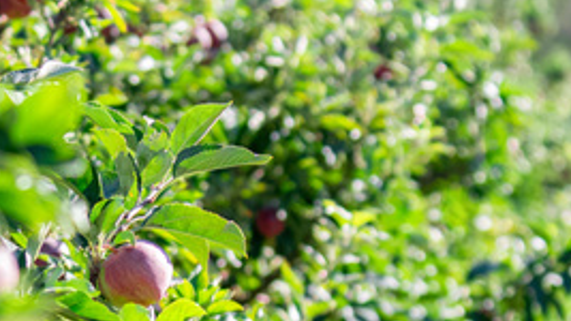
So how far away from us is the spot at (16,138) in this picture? Approx. 4 ft
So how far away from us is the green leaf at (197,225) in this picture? Approx. 5 ft
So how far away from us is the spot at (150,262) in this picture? Approx. 5 ft
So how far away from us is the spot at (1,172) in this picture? Approx. 4 ft
